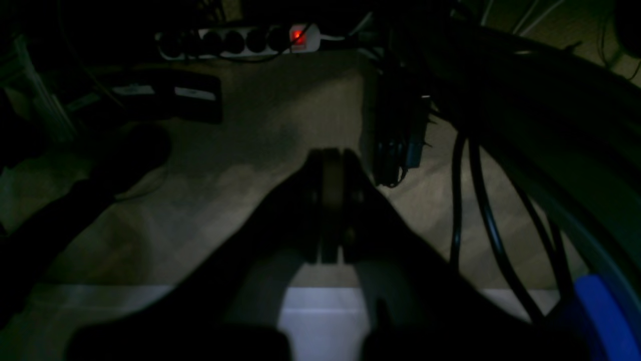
From the look of it, the point at (310, 77) is 25.2 in from the camera.
Between the point at (118, 246) and the point at (263, 72), the one closer to the camera is the point at (263, 72).
The nearer to the camera, of the point at (94, 267) and the point at (567, 268), is the point at (567, 268).
Taking depth into account, the point at (567, 268) and the point at (94, 267) are 54.5 in apart.
The point at (120, 95) lies at roughly 23.6 in from the camera.
From the point at (263, 72) to the point at (120, 95) it is 12.5 in.
The depth of the point at (498, 19) is 22.7 in.
